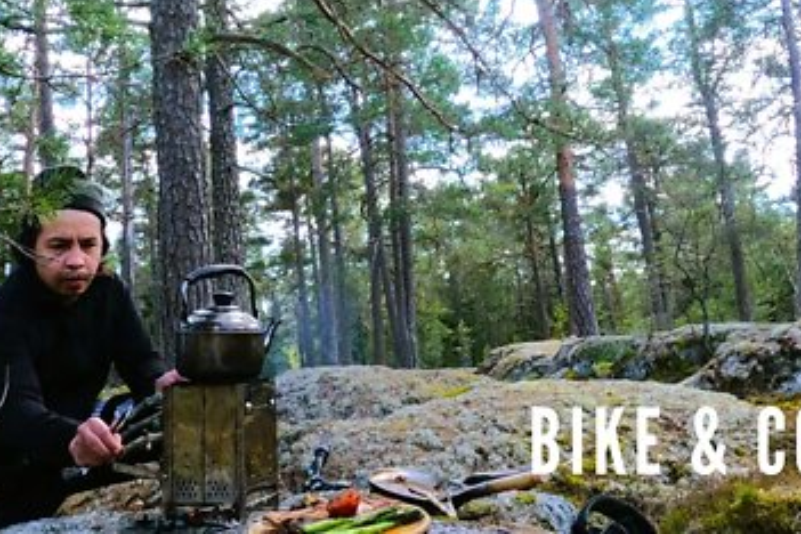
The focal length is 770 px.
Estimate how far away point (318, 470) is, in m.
2.99
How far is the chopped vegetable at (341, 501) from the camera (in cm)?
220.3
